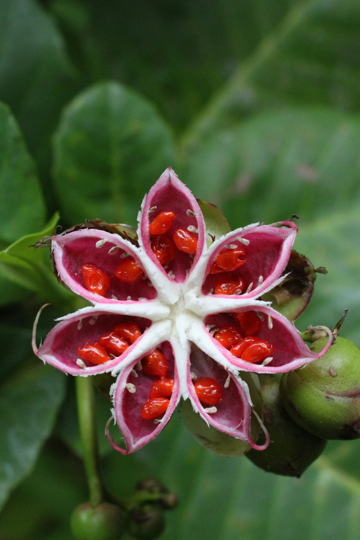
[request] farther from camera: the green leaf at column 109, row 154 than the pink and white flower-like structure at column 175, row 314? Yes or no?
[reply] yes
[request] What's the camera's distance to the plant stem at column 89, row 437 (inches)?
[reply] 5.9 inches
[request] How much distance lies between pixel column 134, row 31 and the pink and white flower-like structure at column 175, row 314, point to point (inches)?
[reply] 4.7 inches
